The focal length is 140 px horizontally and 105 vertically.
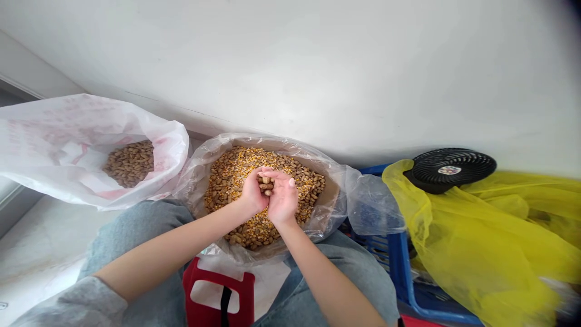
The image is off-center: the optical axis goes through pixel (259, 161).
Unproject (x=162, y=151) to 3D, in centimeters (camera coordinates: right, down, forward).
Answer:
(-32.9, -4.7, 48.6)

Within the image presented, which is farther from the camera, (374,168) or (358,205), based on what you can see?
(374,168)

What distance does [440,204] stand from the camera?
383 millimetres

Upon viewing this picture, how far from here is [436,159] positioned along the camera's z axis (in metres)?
0.39

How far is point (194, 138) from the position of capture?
2.289 feet

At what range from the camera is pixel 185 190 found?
1.273ft

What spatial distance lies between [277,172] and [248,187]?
73 millimetres

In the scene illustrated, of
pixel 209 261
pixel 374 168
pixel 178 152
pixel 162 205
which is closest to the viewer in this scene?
pixel 162 205

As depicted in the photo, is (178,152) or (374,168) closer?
(178,152)

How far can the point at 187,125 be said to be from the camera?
22.63 inches

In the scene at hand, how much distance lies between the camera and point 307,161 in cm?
55.7

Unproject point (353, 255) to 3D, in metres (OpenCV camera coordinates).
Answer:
(0.186, 0.245, 0.281)

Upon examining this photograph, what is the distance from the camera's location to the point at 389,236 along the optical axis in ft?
1.23

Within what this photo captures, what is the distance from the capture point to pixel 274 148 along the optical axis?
0.56m

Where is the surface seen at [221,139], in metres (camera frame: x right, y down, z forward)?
(-0.121, -0.095, 0.456)

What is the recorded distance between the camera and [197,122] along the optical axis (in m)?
0.54

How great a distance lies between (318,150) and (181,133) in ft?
1.49

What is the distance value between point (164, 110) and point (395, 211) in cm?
82.6

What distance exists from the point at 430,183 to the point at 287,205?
49.4cm

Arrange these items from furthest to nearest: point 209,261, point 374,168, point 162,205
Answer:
point 209,261 > point 374,168 > point 162,205

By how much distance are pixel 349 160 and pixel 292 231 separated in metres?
0.47

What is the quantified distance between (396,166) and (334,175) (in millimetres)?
158

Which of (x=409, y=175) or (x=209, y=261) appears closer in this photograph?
(x=409, y=175)
